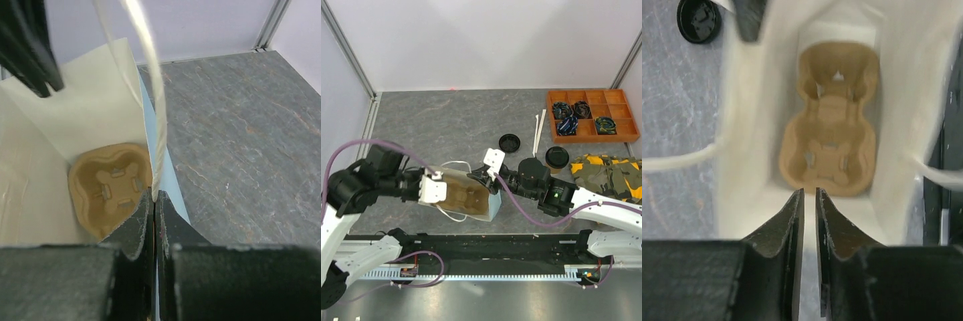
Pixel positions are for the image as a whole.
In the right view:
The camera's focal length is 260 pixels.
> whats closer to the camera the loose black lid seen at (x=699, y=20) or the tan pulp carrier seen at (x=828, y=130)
The tan pulp carrier.
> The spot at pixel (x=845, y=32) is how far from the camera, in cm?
About 39.0 centimetres.
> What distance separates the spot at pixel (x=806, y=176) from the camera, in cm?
About 32.3 centimetres.
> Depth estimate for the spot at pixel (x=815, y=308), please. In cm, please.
About 48.7 centimetres.
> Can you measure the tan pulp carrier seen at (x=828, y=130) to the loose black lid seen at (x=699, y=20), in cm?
About 35.0 centimetres.
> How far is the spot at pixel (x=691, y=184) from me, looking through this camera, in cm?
About 56.5 centimetres.
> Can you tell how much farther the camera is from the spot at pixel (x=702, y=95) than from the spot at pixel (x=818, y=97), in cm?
About 17.5 centimetres.
